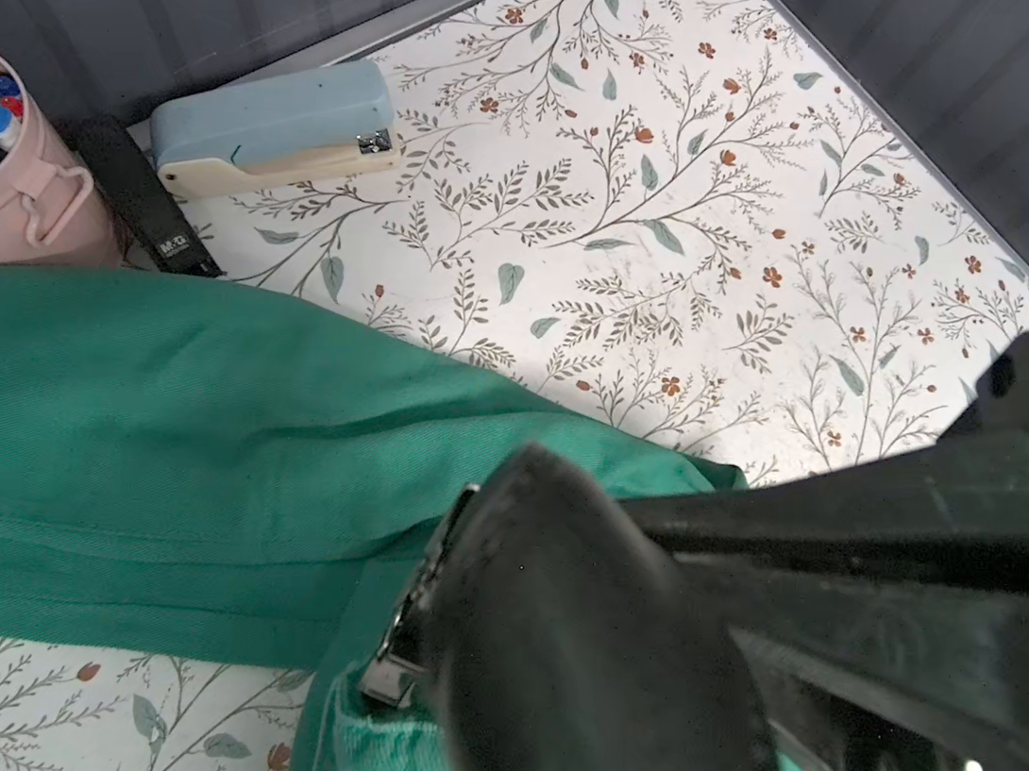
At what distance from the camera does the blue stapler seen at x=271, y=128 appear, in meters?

0.395 metres

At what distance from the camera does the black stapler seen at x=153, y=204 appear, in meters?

0.373 metres

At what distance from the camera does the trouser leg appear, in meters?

0.341 metres

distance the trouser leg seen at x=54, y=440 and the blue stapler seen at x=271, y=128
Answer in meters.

0.203 metres

